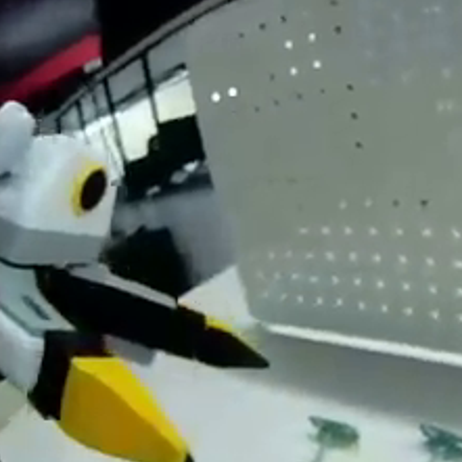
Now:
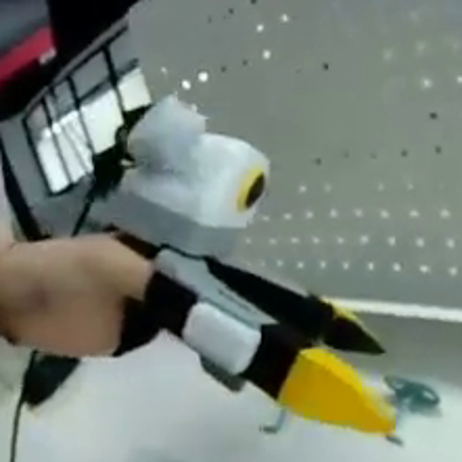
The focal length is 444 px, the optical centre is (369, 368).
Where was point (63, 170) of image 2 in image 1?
hidden
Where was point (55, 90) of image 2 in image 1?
[91, 93]
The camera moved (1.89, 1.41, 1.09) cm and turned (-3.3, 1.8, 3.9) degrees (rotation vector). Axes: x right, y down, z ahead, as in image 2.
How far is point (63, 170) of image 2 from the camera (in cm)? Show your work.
Match in image 1: hidden, so can't triangulate
Depth ≈ 397.3 cm
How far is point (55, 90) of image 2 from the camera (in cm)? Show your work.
Match in image 1: (91, 93)
Lens distortion: too large to triangulate
Depth ≈ 372.5 cm
